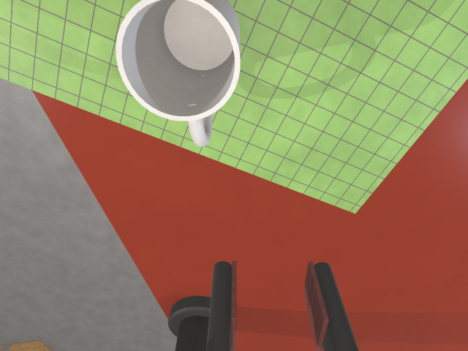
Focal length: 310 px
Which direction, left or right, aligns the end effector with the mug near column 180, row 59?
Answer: left
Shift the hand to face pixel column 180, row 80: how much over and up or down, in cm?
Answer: left 5.8, up 4.7
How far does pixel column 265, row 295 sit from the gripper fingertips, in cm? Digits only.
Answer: 33.8
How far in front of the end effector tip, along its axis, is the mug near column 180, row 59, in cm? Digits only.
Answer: 19.0
